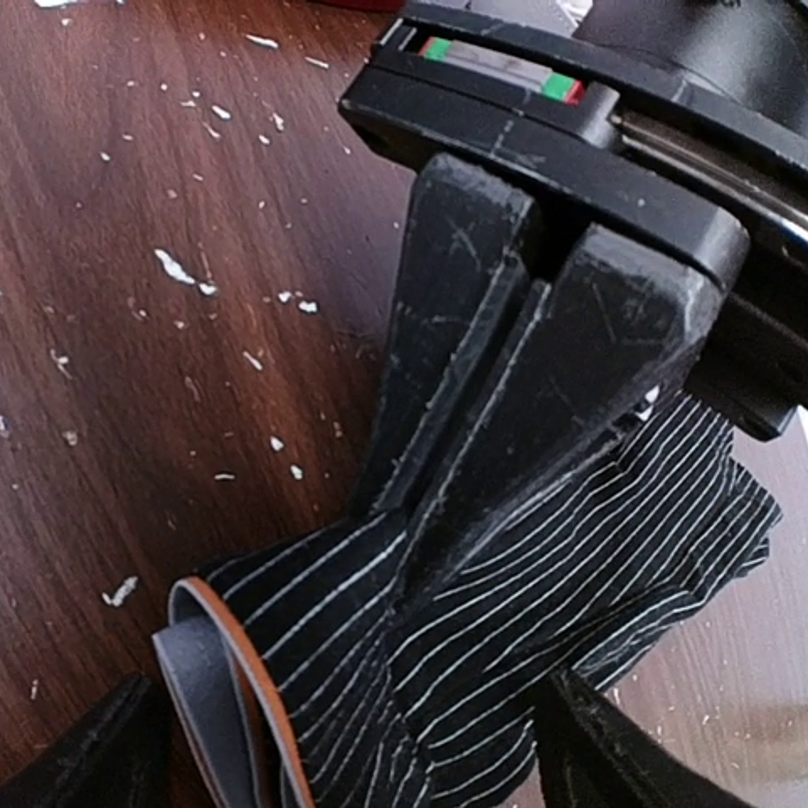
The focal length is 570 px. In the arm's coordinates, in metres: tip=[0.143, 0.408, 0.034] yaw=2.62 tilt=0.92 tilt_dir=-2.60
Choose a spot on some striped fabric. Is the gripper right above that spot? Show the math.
Striped fabric: at (391, 707)
Going straight down, the gripper lands at: (350, 708)
Gap right in the picture ≈ 0.007 m
Gap up in the picture ≈ 0.000 m
Picture right, in the arm's axes = (cos(yaw), sin(yaw)) = (cos(2.62), sin(2.62)) = (-0.867, 0.498)
Picture up, in the arm's axes = (-sin(yaw), cos(yaw)) = (-0.498, -0.867)
Move = gap right * picture right + gap up * picture up = 0.007 * (-0.867, 0.498) + 0.000 * (-0.498, -0.867) = (-0.006, 0.003) m
Goal = tip + move = (0.143, 0.408) + (-0.006, 0.003) = (0.137, 0.411) m
Length of the move = sqrt((-0.006)^2 + 0.003^2) = 0.007 m
Lined up (within 0.02 m)? 0.007 < 0.02, so yes
